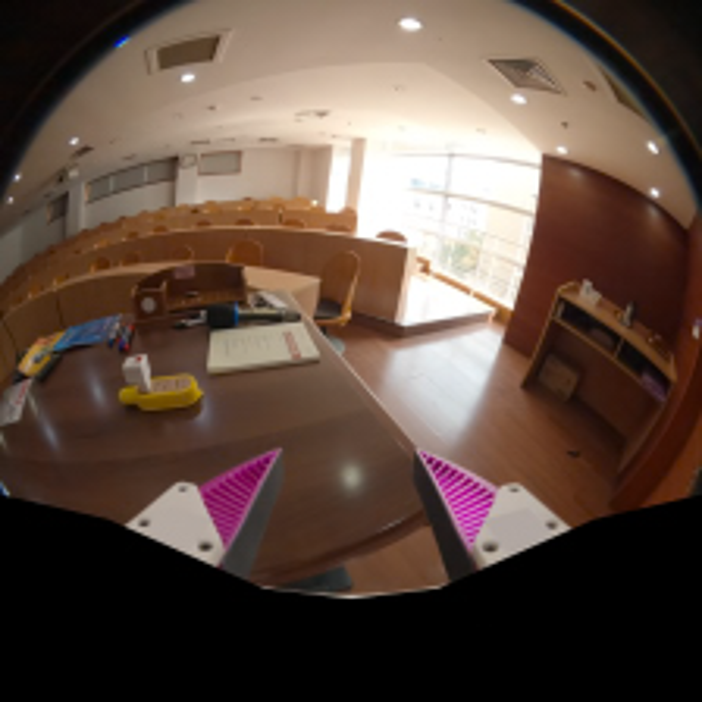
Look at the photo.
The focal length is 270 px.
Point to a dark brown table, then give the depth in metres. (314, 424), 0.46 metres
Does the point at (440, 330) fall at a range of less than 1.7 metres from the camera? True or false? False.
